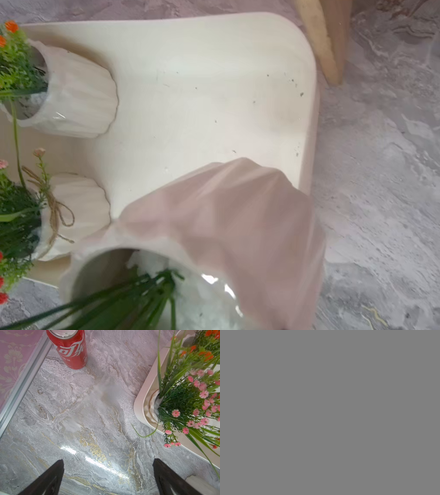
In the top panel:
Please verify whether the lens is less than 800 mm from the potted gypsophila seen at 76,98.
Yes.
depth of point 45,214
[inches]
12.8 in.
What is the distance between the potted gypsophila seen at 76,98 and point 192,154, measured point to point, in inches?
5.2 in.
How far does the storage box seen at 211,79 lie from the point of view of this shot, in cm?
33.4 cm.
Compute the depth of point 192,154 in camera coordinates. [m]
0.345 m.
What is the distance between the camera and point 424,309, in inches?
9.2 in.
